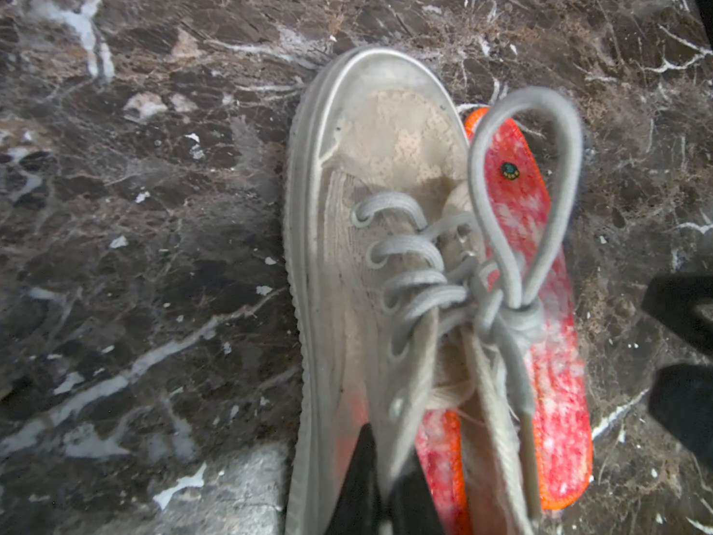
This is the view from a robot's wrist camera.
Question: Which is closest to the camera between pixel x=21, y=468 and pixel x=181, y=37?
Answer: Pixel x=21, y=468 is closer to the camera.

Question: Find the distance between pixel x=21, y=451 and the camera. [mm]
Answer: Depth: 124 millimetres.

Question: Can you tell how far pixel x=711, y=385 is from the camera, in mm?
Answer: 72 millimetres.

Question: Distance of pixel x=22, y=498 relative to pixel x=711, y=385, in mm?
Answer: I'd say 208 millimetres.

